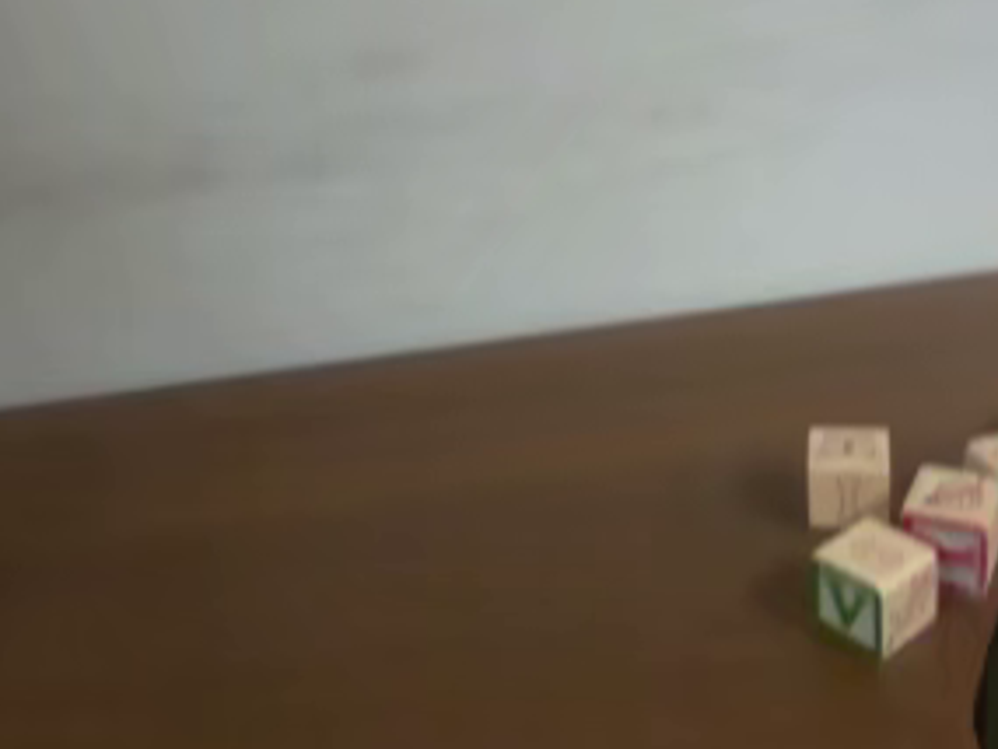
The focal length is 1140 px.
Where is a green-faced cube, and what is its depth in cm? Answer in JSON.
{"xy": [873, 561], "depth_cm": 38.8}
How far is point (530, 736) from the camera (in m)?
0.380
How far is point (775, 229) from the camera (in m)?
0.638
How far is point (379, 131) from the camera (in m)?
0.616
